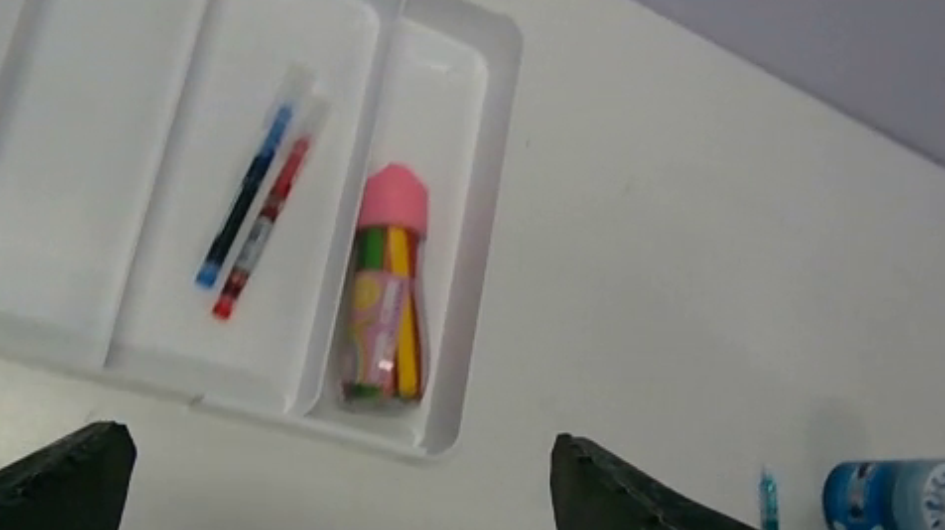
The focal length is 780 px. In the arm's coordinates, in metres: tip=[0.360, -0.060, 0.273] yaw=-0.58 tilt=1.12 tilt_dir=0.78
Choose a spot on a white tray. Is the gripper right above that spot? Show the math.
White tray: pixel (2, 133)
Where the gripper would land: (152, 484)
Error right in the image ≈ -0.083 m
Error up in the image ≈ 0.168 m
Image right, in the arm's axes = (cos(yaw), sin(yaw)) = (cos(-0.58), sin(-0.58)) = (0.836, -0.548)
Image up, in the arm's axes = (-sin(yaw), cos(yaw)) = (0.548, 0.836)
Move = error right × image right + error up × image up = -0.083 × (0.836, -0.548) + 0.168 × (0.548, 0.836) = (0.023, 0.186) m
New position = tip + move = (0.360, -0.060) + (0.023, 0.186) = (0.383, 0.126) m
Length of the move = √(0.023² + 0.186²) = 0.187 m
Lined up (within 0.02 m)? 0.187 ≥ 0.02, so no
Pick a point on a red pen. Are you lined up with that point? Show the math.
Red pen: pixel (251, 253)
Where the gripper would land: (152, 484)
Error right in the image ≈ 0.043 m
Error up in the image ≈ 0.121 m
Image right, in the arm's axes = (cos(yaw), sin(yaw)) = (cos(-0.58), sin(-0.58)) = (0.836, -0.548)
Image up, in the arm's axes = (-sin(yaw), cos(yaw)) = (0.548, 0.836)
Move = error right × image right + error up × image up = 0.043 × (0.836, -0.548) + 0.121 × (0.548, 0.836) = (0.102, 0.078) m
New position = tip + move = (0.360, -0.060) + (0.102, 0.078) = (0.462, 0.018) m
Length of the move = √(0.102² + 0.078²) = 0.128 m
Lined up (within 0.02 m)? 0.128 ≥ 0.02, so no
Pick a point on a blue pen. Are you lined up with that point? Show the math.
Blue pen: pixel (298, 82)
Where the gripper would land: (152, 484)
Error right in the image ≈ 0.066 m
Error up in the image ≈ 0.226 m
Image right, in the arm's axes = (cos(yaw), sin(yaw)) = (cos(-0.58), sin(-0.58)) = (0.836, -0.548)
Image up, in the arm's axes = (-sin(yaw), cos(yaw)) = (0.548, 0.836)
Move = error right × image right + error up × image up = 0.066 × (0.836, -0.548) + 0.226 × (0.548, 0.836) = (0.179, 0.153) m
New position = tip + move = (0.360, -0.060) + (0.179, 0.153) = (0.539, 0.093) m
Length of the move = √(0.179² + 0.153²) = 0.235 m
Lined up (within 0.02 m)? 0.235 ≥ 0.02, so no
